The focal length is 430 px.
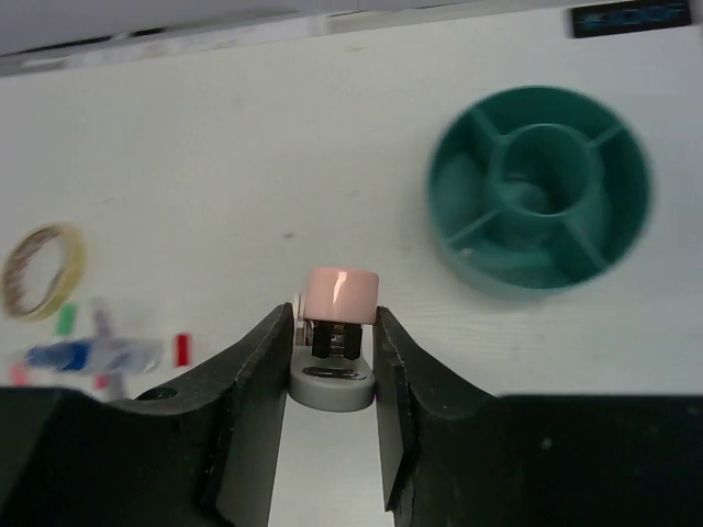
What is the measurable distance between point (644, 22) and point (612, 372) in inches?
12.86

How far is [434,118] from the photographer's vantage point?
415 mm

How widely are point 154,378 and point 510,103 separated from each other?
0.395m

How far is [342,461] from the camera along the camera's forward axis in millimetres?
370

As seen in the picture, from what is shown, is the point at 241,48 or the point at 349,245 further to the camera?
the point at 241,48

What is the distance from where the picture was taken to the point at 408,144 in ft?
1.358

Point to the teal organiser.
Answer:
(527,280)

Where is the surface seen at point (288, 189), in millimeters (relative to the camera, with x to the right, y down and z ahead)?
(-63, -79, 425)

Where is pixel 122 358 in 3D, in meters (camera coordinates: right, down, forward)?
(-0.191, 0.074, 0.356)

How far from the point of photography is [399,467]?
86mm

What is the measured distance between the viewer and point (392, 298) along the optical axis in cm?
38.9

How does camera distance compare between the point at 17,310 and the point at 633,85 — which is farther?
the point at 17,310

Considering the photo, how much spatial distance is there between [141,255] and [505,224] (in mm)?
352

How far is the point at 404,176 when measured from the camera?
40.9 centimetres

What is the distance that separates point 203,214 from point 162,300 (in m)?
0.095

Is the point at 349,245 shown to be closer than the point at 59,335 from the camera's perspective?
Yes

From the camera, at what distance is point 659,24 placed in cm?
39.7

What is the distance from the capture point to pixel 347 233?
407 mm
